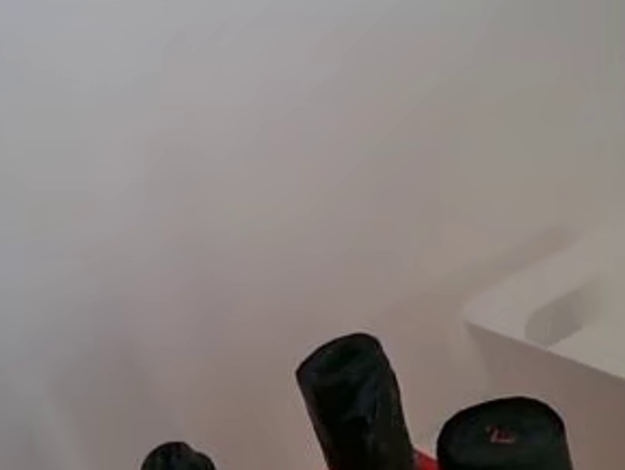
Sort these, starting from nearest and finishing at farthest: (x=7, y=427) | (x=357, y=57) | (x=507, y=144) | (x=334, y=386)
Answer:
(x=334, y=386) < (x=7, y=427) < (x=357, y=57) < (x=507, y=144)

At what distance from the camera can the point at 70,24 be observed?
0.468 meters

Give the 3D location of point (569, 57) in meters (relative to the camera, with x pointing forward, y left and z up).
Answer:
(0.641, -0.190, 0.130)

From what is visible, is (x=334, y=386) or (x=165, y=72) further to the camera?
(x=165, y=72)

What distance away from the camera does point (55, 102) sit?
46.9 centimetres

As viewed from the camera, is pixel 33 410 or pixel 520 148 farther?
pixel 520 148

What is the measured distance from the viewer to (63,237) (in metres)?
0.479

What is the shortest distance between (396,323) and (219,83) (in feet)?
0.685

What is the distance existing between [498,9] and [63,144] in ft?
1.034

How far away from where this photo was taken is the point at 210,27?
0.507 metres

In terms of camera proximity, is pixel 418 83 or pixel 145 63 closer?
pixel 145 63

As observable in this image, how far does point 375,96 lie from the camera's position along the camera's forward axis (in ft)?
1.857

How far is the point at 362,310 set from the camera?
58.4 cm

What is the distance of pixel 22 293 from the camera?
1.549 ft

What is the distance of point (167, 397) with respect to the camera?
0.522 metres

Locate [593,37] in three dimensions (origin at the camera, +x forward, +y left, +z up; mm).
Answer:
(650, -210, 147)

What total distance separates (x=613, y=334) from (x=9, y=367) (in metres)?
0.402

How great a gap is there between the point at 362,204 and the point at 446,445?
0.280m

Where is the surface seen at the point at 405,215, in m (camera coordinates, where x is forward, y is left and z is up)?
(0.590, -0.064, 0.013)

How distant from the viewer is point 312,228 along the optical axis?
55.6 cm

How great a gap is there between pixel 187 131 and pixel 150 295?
0.327ft

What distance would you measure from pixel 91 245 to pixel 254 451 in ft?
0.578

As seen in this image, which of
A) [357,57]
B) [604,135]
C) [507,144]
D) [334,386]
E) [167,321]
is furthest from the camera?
[604,135]
